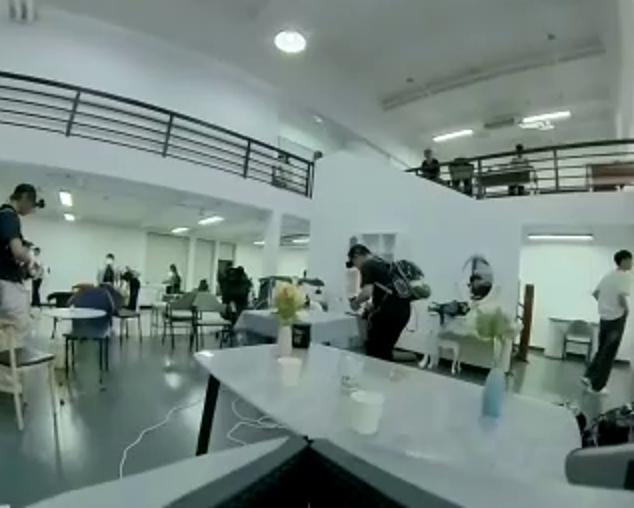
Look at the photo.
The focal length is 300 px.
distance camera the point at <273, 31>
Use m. 5.09
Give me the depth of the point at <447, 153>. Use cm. 636
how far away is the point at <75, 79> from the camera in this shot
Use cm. 344
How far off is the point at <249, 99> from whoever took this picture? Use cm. 543
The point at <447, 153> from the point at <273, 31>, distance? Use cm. 433
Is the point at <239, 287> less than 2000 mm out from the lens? no
